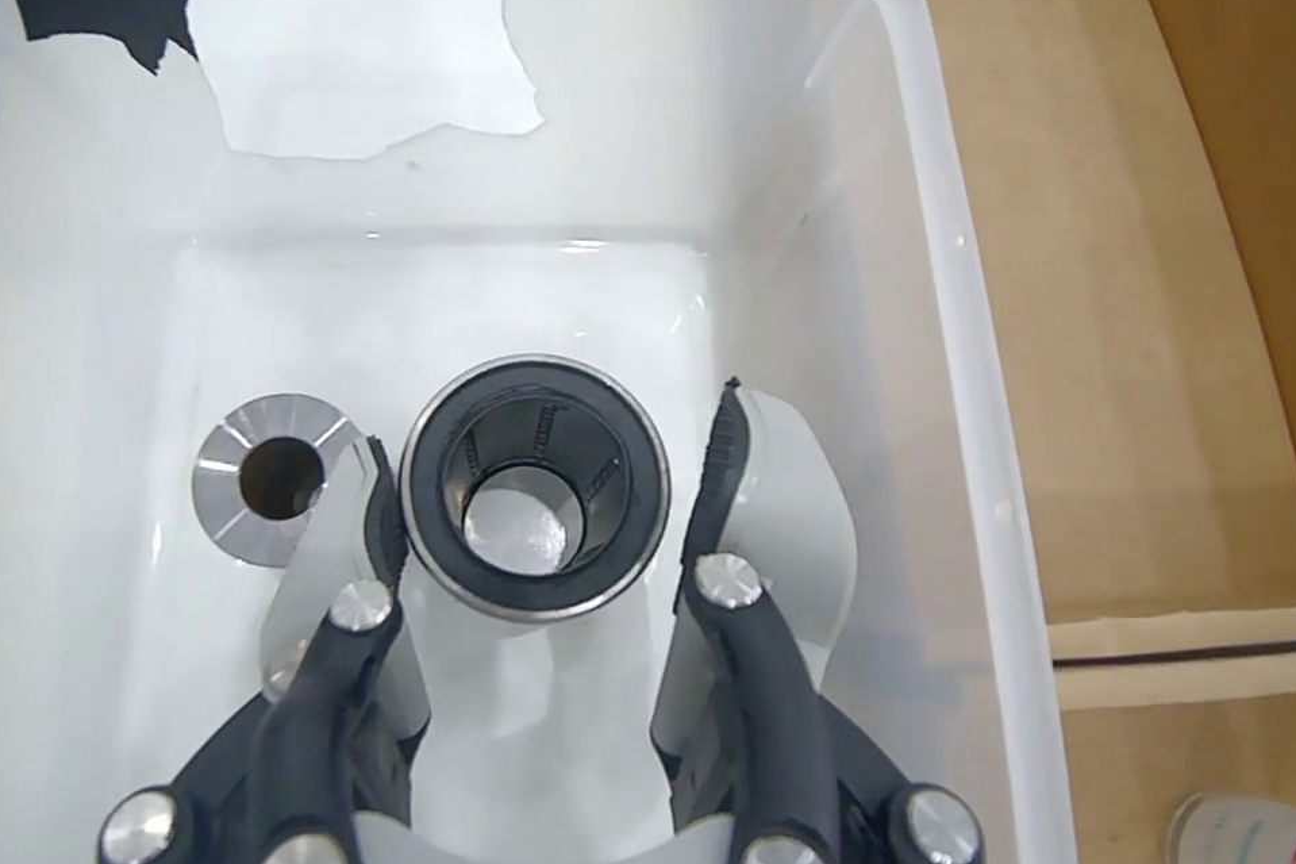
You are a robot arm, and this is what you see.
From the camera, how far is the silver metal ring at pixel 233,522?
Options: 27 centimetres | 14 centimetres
14 centimetres
